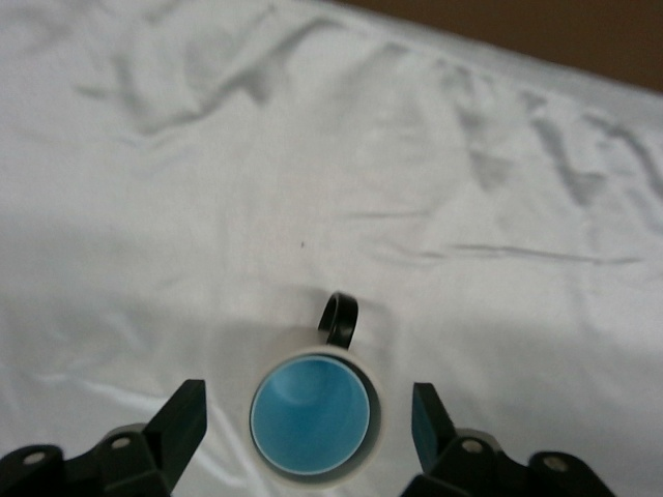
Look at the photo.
Operator: Where along the depth axis is the spot at column 263, row 81, counting from the camera in m?
Robot: Relative to the camera, the spot at column 263, row 81 sits at a depth of 0.330 m.
Operator: what depth is the spot at column 255, row 265 at
In m, please.
Robot: Looking through the camera, the spot at column 255, row 265 is about 0.333 m away.
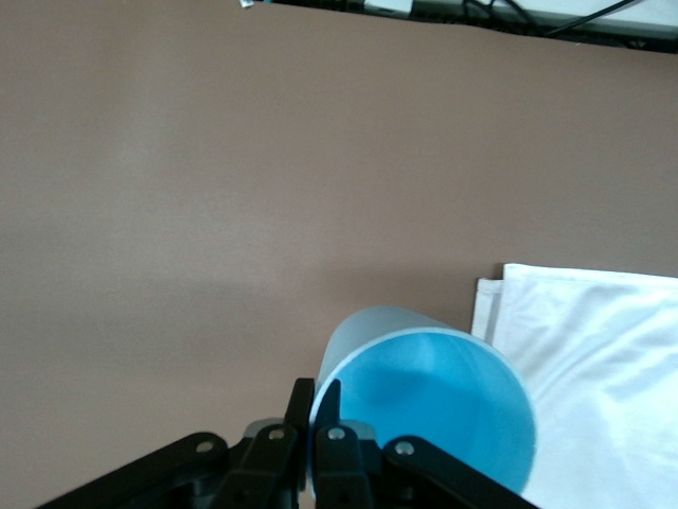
Operator: Where along the depth axis is the spot at column 463, row 95, counting from the camera in m?
Robot: Relative to the camera, the spot at column 463, row 95 sits at a depth of 0.339 m.
Operator: what depth is the spot at column 132, row 416 at
In m, please.
Robot: Looking through the camera, the spot at column 132, row 416 is about 0.331 m away.
